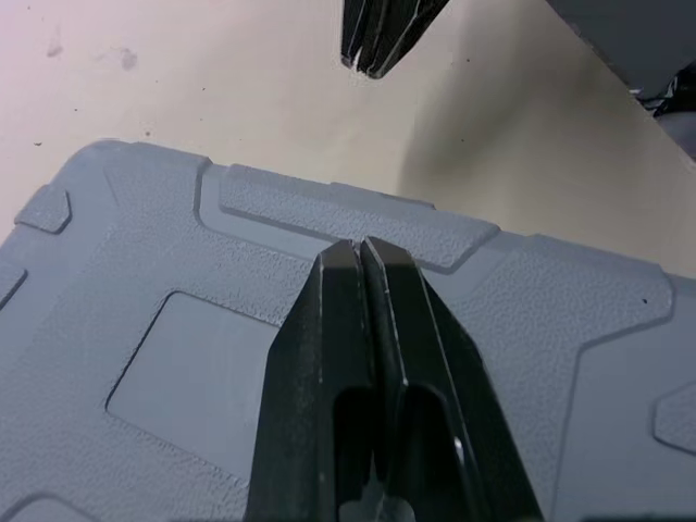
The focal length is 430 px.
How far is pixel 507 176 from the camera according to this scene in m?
0.156

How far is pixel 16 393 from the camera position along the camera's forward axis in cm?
9.5

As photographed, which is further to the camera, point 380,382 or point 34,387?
point 34,387

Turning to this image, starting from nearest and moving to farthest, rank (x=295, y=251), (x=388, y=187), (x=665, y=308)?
(x=665, y=308)
(x=295, y=251)
(x=388, y=187)

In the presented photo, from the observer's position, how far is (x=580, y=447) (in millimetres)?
79

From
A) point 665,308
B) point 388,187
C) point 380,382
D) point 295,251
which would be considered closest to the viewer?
point 380,382

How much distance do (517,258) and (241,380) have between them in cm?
6.8

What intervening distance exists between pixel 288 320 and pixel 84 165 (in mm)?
105

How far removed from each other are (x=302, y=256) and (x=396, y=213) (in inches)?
1.05

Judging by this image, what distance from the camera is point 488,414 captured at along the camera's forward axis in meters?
0.057

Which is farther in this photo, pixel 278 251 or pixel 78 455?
pixel 278 251

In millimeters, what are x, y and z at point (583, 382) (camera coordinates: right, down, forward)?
(47, 24, 83)

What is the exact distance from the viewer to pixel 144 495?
0.081 meters

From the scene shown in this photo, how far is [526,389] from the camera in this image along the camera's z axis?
3.33 inches

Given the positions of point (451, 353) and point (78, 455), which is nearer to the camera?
point (451, 353)

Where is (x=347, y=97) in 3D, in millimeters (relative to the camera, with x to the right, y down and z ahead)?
(0, -76, 197)

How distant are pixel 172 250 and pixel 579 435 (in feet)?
0.338

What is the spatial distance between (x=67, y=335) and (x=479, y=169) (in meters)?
0.143

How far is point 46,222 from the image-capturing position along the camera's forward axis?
0.123 m

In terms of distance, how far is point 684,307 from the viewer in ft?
0.278

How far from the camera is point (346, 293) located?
70mm

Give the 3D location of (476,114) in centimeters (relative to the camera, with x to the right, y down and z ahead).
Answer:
(5.4, -6.1, 17.7)

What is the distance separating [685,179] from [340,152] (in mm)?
124
